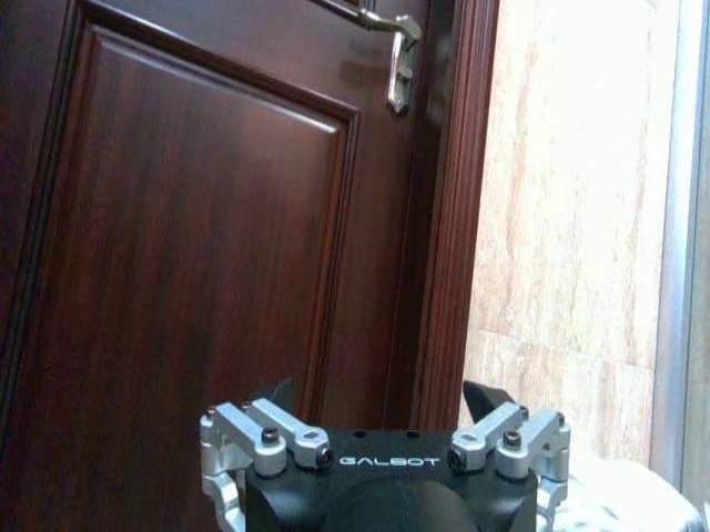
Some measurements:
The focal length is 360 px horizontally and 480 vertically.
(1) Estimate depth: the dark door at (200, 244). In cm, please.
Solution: 58.1 cm
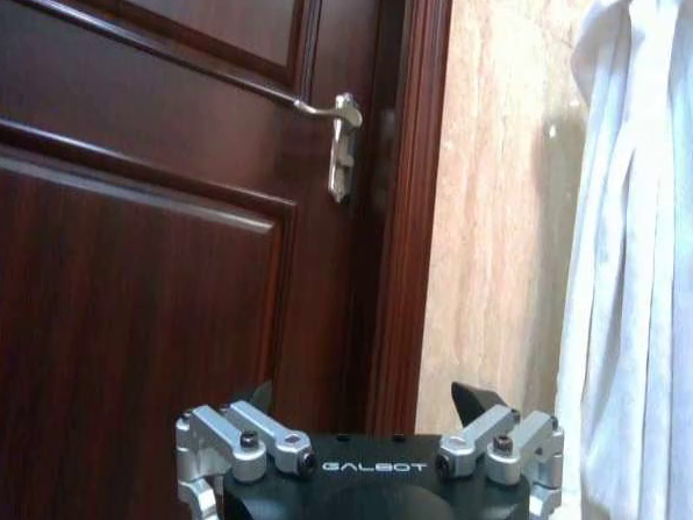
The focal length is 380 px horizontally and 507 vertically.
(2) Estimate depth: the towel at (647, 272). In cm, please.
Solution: 51.8 cm
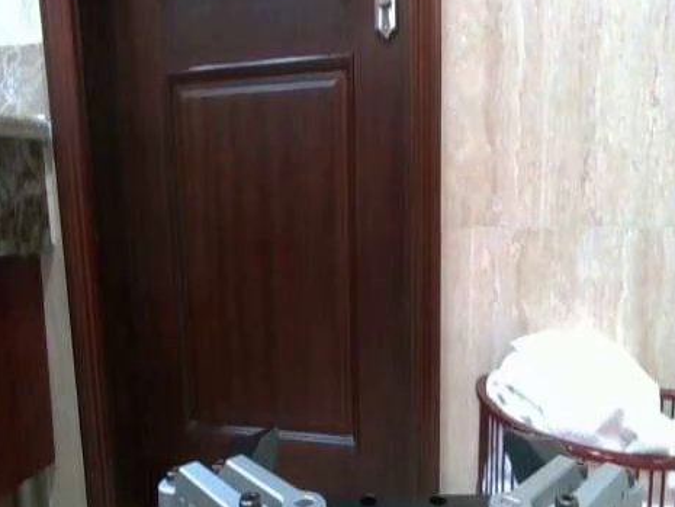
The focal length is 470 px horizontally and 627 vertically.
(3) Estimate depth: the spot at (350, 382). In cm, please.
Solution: 106.1 cm
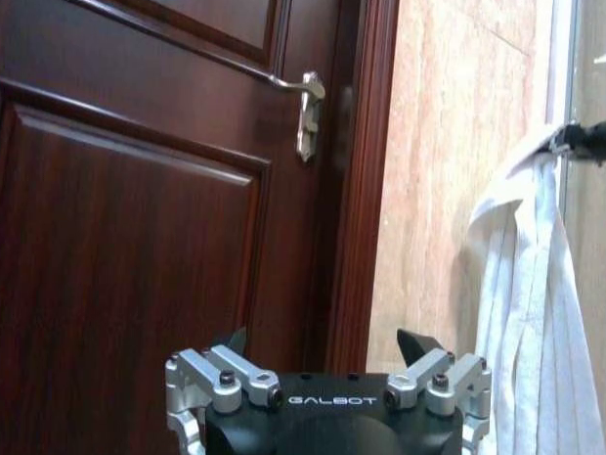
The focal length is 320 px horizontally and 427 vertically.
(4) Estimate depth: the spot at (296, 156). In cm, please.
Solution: 68.2 cm
